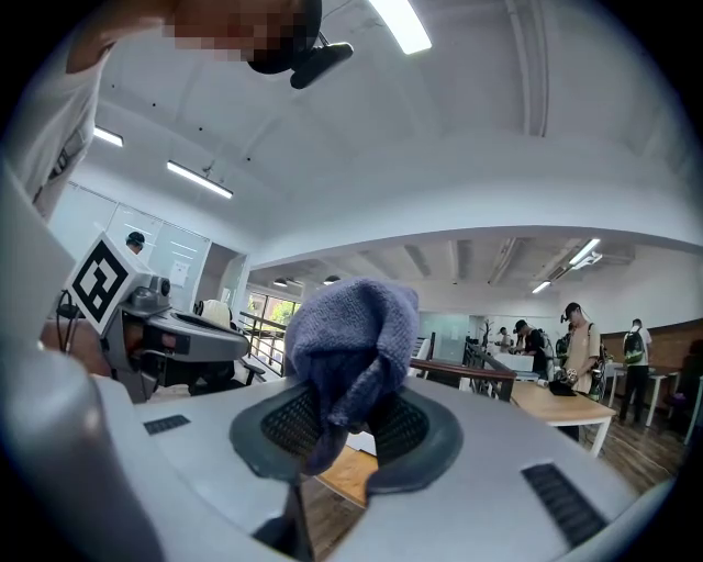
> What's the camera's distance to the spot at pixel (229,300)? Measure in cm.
353.1 centimeters.
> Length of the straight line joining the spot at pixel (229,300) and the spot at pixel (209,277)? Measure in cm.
176.9 centimeters.
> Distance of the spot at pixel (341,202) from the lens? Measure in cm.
232.4 centimeters.
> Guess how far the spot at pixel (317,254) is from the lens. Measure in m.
2.432 meters.
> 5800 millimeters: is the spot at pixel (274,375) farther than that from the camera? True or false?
False.
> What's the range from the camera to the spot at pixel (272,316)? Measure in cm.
640.6 centimeters.
